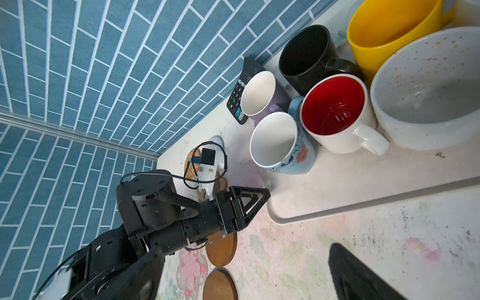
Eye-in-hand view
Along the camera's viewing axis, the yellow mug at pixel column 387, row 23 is 22.6 centimeters out.
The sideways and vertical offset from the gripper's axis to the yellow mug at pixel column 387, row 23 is 19.5 centimeters to the right and 13.6 centimeters up.
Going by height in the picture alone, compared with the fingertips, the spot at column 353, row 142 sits higher.
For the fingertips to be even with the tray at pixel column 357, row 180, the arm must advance 14.9 centimeters.
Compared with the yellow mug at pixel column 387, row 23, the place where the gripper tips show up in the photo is lower.
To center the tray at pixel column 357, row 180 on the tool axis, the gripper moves 17.3 centimeters to the right and 5.6 centimeters down.
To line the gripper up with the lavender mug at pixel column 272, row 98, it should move 5.5 centimeters to the right and 3.9 centimeters up.
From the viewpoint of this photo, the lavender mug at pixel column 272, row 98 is 30.2 centimeters away.
